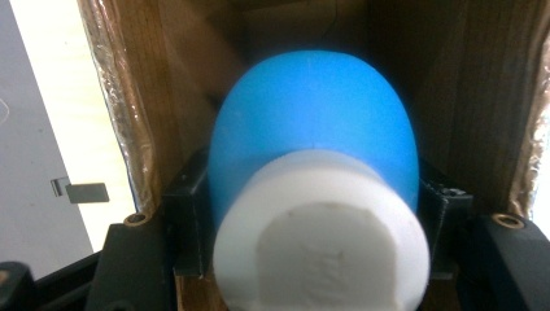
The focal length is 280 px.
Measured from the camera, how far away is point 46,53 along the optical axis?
0.828 ft

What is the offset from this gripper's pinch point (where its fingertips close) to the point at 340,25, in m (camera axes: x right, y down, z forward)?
(0.038, -0.104, 0.093)

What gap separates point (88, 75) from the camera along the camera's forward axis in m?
0.254

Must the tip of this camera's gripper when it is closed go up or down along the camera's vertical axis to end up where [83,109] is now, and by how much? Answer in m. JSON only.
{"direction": "up", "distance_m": 0.051}

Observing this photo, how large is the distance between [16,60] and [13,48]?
0.037m

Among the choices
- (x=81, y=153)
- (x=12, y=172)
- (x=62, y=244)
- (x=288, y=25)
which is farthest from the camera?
(x=62, y=244)

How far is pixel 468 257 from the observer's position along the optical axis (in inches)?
2.90

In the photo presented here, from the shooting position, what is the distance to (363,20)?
0.203 m

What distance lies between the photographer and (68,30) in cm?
24.3

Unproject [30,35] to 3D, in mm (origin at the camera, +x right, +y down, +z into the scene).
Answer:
(-218, -107, 249)

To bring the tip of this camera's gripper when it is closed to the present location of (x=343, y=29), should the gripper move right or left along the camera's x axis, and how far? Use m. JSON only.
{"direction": "right", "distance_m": 0.040}

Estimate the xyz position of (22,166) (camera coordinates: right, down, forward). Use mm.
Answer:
(-976, 41, 1079)

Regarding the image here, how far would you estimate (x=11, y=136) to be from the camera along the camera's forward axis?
104.6 centimetres

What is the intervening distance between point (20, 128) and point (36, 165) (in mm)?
144

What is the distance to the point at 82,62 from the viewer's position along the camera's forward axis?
0.251 m

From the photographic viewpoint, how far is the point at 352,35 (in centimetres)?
20.8

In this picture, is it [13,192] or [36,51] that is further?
[13,192]

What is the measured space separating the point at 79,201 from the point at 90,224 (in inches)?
1.11

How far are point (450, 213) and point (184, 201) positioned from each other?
0.072 meters

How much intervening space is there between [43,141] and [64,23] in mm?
1048

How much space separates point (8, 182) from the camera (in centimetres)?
110.8

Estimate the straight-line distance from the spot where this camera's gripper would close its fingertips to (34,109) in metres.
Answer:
1.261

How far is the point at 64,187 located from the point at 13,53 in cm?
98.5

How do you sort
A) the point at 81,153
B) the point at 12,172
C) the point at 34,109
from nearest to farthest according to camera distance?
the point at 81,153 → the point at 34,109 → the point at 12,172

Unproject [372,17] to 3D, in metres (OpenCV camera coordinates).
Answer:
(0.067, -0.096, 0.193)

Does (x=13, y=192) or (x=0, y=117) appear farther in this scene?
(x=13, y=192)

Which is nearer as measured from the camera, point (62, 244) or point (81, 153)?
point (81, 153)
